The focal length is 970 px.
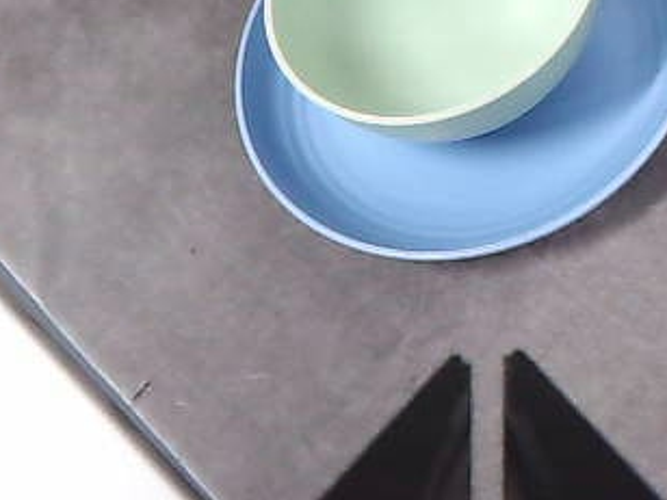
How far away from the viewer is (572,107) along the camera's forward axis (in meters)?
0.383

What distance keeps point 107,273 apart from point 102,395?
53mm

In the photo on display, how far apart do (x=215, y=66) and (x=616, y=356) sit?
237 millimetres

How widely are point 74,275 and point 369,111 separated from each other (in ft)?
0.516

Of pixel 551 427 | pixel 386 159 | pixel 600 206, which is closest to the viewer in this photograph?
pixel 551 427

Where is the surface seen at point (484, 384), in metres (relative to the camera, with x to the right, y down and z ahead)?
(0.056, 0.050, 0.364)

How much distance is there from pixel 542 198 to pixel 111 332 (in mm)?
191

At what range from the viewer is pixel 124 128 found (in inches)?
18.81

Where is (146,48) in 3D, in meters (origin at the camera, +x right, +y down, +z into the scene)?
(-0.091, -0.099, 0.492)

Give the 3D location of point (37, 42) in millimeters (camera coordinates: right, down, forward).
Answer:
(-149, -107, 521)

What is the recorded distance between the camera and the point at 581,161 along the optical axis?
0.373 metres

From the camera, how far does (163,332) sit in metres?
0.428

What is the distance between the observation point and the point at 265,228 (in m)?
0.428

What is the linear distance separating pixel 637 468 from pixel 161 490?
181 mm

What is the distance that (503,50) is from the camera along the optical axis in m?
0.396

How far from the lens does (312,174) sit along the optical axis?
1.339 ft

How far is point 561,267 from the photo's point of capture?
0.367 metres

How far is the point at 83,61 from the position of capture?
0.504 metres

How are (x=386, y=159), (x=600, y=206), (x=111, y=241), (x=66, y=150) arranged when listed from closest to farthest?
(x=600, y=206) → (x=386, y=159) → (x=111, y=241) → (x=66, y=150)

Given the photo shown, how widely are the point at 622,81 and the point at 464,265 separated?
98 millimetres

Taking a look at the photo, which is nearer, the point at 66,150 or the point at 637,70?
the point at 637,70

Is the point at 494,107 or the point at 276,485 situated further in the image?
the point at 276,485

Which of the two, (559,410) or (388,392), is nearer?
(559,410)
